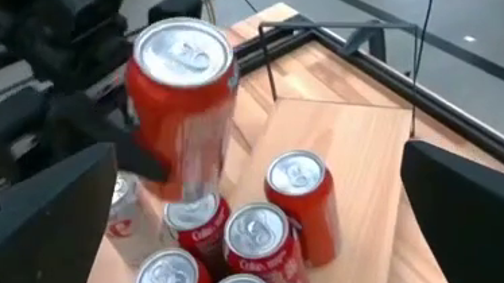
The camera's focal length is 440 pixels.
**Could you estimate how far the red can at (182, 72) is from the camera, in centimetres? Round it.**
About 24 cm.

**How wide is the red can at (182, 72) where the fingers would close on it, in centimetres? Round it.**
About 6 cm.

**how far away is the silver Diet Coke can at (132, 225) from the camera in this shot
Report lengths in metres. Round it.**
About 0.51 m.

